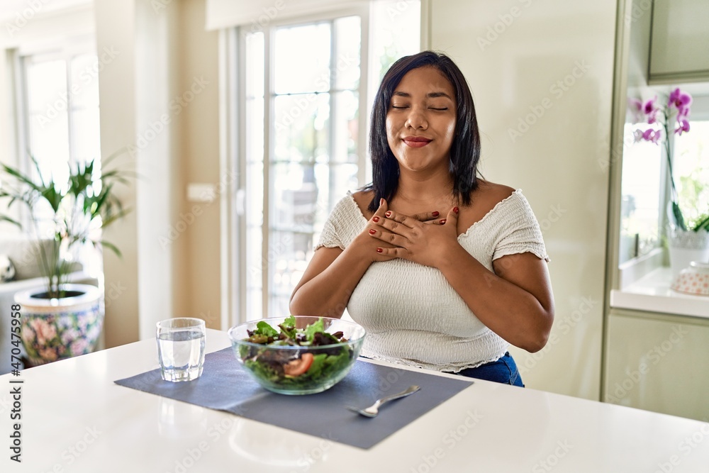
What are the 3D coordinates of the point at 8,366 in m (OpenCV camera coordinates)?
(-1.94, 0.73, 3.35)

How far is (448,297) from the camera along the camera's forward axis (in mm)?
1403

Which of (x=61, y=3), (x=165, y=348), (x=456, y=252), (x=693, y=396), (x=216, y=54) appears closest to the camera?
(x=165, y=348)

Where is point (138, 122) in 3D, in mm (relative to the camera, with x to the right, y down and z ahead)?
(-1208, -639, 3352)

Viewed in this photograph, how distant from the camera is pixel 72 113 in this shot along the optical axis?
455 centimetres

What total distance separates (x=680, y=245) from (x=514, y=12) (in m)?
0.98

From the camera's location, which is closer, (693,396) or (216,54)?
(693,396)

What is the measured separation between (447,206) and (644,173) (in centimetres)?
95

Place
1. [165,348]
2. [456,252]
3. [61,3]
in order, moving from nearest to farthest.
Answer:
[165,348] → [456,252] → [61,3]

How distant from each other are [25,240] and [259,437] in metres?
3.58

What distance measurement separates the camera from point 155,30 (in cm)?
342

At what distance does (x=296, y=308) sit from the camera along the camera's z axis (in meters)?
1.55

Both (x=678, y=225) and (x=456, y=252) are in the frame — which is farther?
(x=678, y=225)

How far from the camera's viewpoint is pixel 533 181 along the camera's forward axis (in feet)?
6.73

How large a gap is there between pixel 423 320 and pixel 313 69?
6.68ft

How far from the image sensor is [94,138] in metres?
4.48

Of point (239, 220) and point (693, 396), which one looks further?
point (239, 220)

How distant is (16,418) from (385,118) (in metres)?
1.11

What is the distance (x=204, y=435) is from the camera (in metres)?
0.85

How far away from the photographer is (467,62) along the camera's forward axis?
2.16 m

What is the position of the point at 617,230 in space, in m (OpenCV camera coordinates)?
(0.83, -0.02, 1.89)

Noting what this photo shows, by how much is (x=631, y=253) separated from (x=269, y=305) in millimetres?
1978

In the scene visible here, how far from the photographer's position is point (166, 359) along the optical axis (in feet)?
3.54
